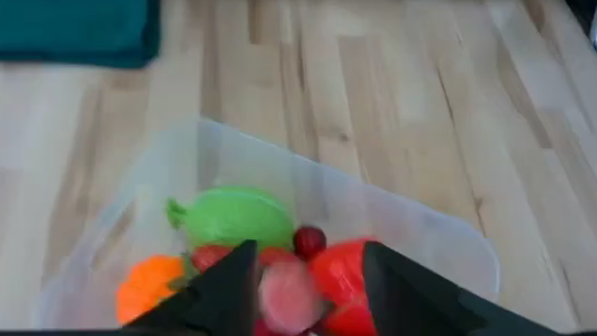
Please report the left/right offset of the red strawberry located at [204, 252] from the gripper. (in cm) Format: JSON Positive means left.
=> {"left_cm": 5.4}
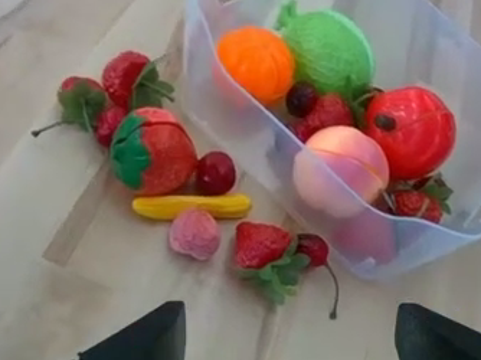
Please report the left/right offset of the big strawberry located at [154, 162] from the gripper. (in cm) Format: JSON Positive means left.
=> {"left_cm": 5.8}
